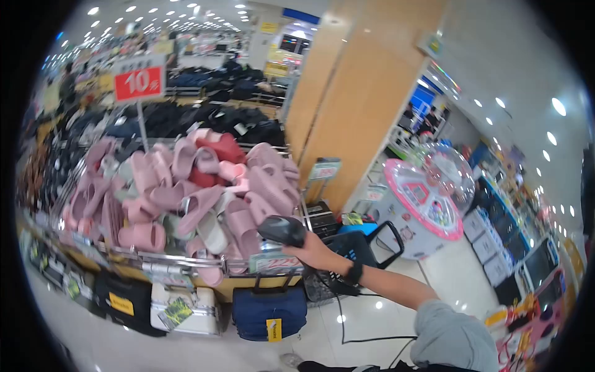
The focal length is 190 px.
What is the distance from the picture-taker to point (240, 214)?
646mm

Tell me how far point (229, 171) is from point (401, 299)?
2.727 feet

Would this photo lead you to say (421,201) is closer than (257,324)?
No

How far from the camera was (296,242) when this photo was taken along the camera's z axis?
39.5cm

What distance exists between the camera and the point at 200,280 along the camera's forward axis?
2.376 feet

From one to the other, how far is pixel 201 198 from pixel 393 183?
65.21 inches

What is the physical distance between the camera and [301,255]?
38.3 centimetres

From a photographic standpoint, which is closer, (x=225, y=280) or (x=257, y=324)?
(x=257, y=324)

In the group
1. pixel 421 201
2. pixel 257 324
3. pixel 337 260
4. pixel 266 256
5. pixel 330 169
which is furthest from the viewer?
pixel 421 201

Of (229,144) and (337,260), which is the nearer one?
(337,260)

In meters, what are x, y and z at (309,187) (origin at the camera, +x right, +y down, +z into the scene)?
(0.028, -0.031, 1.227)

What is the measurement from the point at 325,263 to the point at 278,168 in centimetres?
59.0

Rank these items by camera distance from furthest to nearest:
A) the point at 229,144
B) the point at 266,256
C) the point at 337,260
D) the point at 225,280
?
the point at 229,144 → the point at 225,280 → the point at 266,256 → the point at 337,260

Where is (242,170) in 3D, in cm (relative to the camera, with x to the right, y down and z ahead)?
(-30.4, -10.6, 88.9)

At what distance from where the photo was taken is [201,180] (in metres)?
0.756

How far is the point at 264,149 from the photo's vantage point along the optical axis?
1.001 m

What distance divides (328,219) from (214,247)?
34.75 inches

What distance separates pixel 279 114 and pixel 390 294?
5.496 ft

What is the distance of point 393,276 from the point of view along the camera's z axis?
1.124 ft

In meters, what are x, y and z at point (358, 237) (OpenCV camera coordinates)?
(0.347, 0.292, 1.179)

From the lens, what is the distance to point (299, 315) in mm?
804

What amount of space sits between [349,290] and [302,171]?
35.54 inches

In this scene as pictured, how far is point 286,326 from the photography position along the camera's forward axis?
0.836 meters
